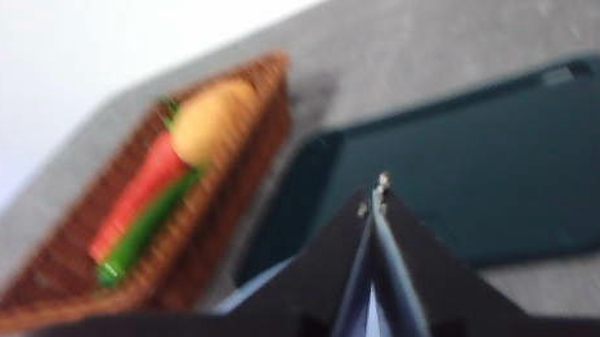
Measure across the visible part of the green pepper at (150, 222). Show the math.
Real size ~ 13.0 cm
Edge pixels: (101, 284), (194, 169)
Apparent size = sqrt((194 - 101)**2 + (284 - 169)**2) = 148 px
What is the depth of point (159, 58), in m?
0.978
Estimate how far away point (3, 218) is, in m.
0.832
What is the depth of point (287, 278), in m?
0.089
